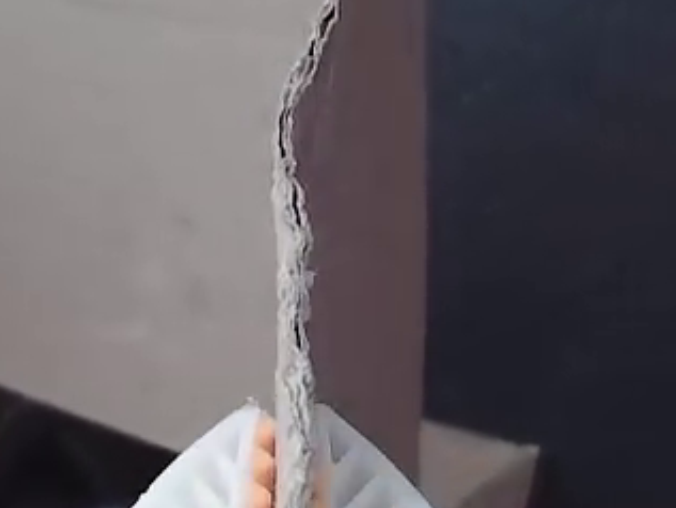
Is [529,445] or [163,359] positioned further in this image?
[529,445]

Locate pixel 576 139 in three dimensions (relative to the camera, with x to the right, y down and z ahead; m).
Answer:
(0.057, -0.027, 0.273)

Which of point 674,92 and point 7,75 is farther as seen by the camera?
point 674,92

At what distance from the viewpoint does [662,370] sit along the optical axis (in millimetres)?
265

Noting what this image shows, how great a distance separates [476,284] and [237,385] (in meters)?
0.098

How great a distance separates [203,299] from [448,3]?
126mm

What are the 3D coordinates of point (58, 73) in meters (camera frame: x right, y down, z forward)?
(-0.043, -0.028, 0.178)

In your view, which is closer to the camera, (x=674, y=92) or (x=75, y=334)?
(x=75, y=334)

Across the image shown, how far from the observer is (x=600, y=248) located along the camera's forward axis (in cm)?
27.1

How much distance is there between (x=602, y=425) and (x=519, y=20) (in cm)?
9.9

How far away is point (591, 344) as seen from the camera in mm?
271

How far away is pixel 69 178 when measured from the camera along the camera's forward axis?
189 mm

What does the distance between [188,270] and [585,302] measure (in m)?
0.117

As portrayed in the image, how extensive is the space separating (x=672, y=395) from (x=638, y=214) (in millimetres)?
43

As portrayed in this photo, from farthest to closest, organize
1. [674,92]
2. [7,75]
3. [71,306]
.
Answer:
[674,92] > [71,306] > [7,75]

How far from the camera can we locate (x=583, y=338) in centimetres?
27.1

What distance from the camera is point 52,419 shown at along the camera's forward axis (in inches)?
10.92

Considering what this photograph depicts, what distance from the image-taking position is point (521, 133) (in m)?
0.278

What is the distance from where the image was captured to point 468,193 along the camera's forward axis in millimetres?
282

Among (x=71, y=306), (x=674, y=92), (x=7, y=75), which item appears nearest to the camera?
(x=7, y=75)

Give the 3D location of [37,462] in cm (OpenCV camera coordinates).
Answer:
(-7.3, 5.1, 27.7)

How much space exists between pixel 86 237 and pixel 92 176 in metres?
0.013

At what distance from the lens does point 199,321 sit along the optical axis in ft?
0.635
